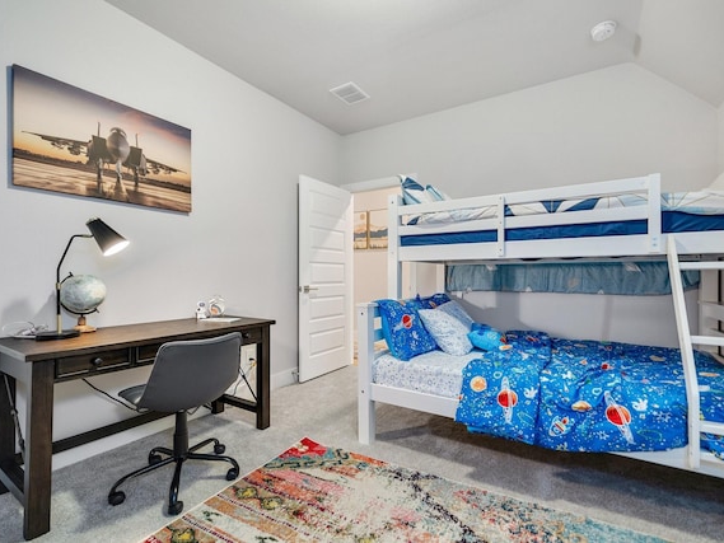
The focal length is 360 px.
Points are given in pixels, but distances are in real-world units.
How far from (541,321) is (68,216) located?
3.35m

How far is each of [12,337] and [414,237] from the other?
2.20 m

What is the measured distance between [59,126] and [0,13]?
52 cm

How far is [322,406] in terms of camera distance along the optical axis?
2828 mm

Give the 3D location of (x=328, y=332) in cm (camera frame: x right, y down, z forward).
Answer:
(-33, 63, 378)

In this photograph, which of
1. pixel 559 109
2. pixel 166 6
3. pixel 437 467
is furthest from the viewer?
pixel 559 109

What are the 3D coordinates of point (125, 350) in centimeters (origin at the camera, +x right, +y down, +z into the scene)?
(-113, 38, 181)

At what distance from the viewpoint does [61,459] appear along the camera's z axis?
6.66 ft

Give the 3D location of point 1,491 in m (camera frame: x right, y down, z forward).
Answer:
(-1.70, 1.04, 1.81)

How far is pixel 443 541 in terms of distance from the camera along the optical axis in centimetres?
138

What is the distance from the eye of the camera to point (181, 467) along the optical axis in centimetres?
183

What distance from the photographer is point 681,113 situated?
8.34ft

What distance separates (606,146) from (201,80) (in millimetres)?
3177

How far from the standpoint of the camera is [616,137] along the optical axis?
276 cm

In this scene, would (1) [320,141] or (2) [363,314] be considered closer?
(2) [363,314]

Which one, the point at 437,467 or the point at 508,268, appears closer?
the point at 437,467

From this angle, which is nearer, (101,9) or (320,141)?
(101,9)

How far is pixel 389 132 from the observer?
12.9 ft

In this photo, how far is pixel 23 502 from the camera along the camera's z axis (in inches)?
59.9

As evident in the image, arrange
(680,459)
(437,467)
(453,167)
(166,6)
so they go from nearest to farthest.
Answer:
(680,459)
(437,467)
(166,6)
(453,167)

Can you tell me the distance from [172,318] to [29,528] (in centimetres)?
128

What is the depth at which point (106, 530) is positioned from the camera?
4.95ft

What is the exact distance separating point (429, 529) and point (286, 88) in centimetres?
332
